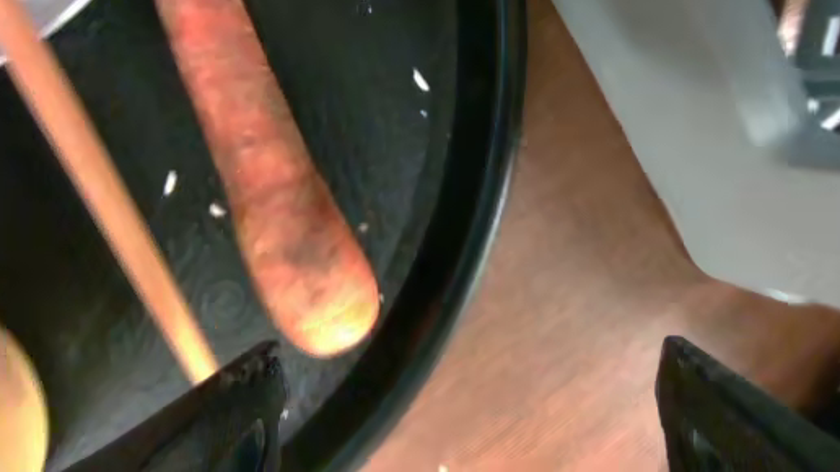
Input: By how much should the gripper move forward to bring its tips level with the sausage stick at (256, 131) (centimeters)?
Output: 5.3 cm.
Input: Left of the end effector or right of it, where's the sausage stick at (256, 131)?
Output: Left.
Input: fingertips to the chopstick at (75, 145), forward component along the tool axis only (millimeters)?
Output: 37 mm.
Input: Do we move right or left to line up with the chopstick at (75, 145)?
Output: Left.
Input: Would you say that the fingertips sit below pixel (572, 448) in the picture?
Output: No.
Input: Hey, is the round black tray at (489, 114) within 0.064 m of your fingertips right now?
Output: No.
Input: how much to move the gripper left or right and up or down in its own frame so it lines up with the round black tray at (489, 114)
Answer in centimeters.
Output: Right by 0.4 cm, up by 2.0 cm.
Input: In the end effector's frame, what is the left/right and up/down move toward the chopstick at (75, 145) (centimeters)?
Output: Left by 8.8 cm, up by 2.8 cm.
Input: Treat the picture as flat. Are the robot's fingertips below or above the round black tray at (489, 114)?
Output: Below.
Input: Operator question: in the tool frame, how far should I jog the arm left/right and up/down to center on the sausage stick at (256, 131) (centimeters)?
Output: Left by 5.4 cm, up by 2.5 cm.
